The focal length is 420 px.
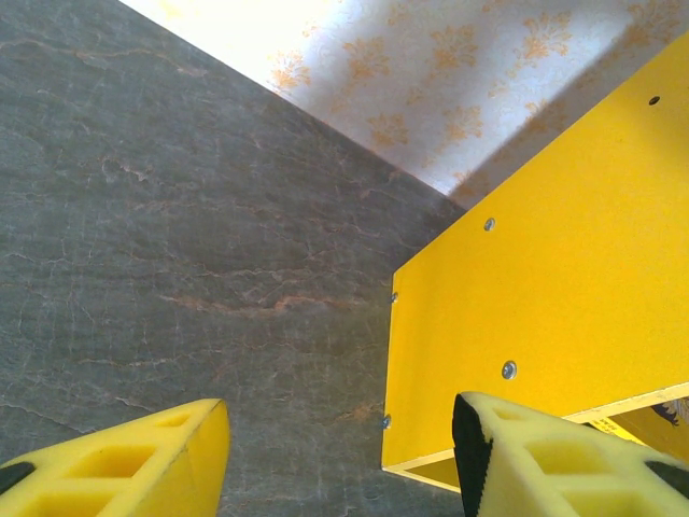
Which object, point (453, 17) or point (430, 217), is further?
point (430, 217)

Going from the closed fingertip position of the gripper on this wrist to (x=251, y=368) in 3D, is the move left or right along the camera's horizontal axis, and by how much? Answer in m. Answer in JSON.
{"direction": "left", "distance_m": 0.069}

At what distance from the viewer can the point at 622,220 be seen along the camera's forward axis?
0.767 feet

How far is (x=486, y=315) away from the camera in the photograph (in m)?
0.302

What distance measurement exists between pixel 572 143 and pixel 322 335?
0.804 feet

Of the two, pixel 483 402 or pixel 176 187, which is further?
pixel 176 187

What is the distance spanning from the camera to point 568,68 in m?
0.457

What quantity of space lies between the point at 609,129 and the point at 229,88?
0.385 metres

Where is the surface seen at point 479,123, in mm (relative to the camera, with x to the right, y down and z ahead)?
(173, -168, 520)

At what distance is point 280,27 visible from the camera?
466 mm

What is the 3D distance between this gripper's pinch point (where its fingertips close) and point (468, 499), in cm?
3.0

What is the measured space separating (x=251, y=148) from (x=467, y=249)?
0.249 m

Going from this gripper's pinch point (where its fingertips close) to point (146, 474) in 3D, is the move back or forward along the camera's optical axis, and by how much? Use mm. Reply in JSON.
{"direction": "back", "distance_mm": 32}

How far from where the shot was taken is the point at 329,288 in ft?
1.334

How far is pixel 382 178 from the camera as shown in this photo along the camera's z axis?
0.548 metres

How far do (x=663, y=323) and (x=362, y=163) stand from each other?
0.400m

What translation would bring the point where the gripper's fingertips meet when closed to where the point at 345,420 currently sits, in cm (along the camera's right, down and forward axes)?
(0.3, 9.6, 24.8)

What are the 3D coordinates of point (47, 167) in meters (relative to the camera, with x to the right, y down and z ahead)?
(-0.225, -0.071, 0.324)

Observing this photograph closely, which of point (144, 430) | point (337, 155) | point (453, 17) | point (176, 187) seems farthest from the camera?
point (337, 155)

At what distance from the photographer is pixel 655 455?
0.212 feet

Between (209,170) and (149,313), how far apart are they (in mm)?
159

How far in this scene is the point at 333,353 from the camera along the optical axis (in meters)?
0.370

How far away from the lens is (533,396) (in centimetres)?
23.7

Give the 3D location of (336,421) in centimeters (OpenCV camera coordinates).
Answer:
(-0.2, 13.0, 33.8)

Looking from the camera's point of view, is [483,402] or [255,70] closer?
[483,402]

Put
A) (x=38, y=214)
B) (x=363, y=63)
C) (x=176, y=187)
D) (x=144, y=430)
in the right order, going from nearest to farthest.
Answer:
(x=144, y=430) < (x=38, y=214) < (x=176, y=187) < (x=363, y=63)

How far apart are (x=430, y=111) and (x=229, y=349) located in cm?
37.1
